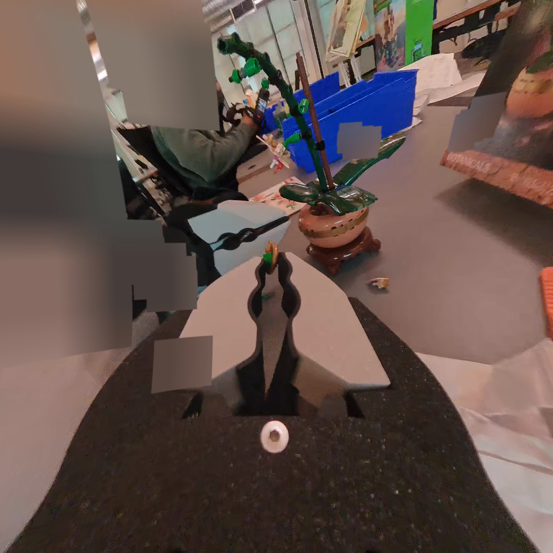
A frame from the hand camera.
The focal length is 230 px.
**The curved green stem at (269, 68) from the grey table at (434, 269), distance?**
Approx. 9.0 in.

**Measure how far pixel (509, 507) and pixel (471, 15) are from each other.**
Approx. 113.9 in.

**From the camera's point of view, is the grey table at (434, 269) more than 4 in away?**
Yes.

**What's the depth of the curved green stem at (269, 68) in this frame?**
Approx. 6.5 in.

